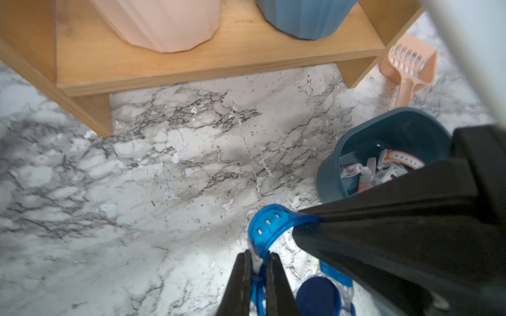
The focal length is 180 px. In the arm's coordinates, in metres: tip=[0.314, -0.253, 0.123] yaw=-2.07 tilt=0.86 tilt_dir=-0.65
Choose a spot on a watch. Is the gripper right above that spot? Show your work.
Watch: at (269, 221)
Where the gripper would land: (255, 261)
Error right in the image ≈ 0.006 m
Error up in the image ≈ 0.018 m
Image right, in the arm's axes = (cos(yaw), sin(yaw)) = (cos(-2.07), sin(-2.07)) = (-0.479, -0.878)
Image up, in the arm's axes = (-sin(yaw), cos(yaw)) = (0.878, -0.479)
Move = error right × image right + error up × image up = 0.006 × (-0.479, -0.878) + 0.018 × (0.878, -0.479) = (0.013, -0.014) m
Target = tip + move = (0.314, -0.253) + (0.013, -0.014) = (0.327, -0.267) m
Length of the move = √(0.013² + (-0.014)²) = 0.019 m
Lined up (within 0.02 m)? 0.019 < 0.02, so yes
